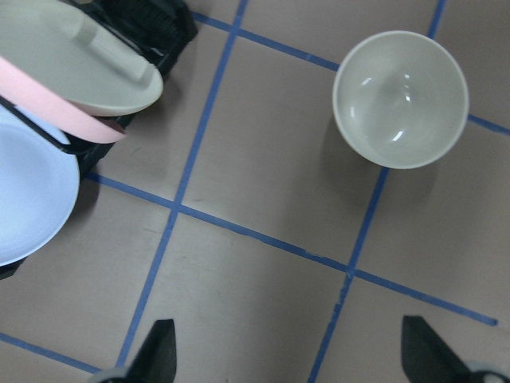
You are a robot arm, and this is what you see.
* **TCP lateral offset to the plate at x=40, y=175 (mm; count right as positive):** -281
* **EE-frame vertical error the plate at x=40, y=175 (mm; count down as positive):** -46
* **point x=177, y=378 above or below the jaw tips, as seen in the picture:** below
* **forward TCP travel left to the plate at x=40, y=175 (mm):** 297
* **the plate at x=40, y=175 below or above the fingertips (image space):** above
